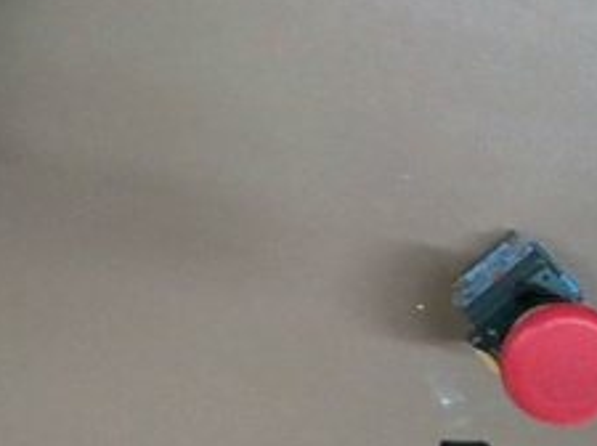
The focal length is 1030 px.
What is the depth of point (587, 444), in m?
0.393
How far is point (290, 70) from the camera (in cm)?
37.7
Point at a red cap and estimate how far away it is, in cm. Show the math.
Pixel: (563, 349)
Edge pixels: (563, 303), (563, 423)
Size in the image = 423 - 303 = 120 px
Real size ≈ 3.7 cm
Depth = focal length * real size / size in the image = 1030 * 3.7 / 120 = 31.8 cm
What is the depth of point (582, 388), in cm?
31.0
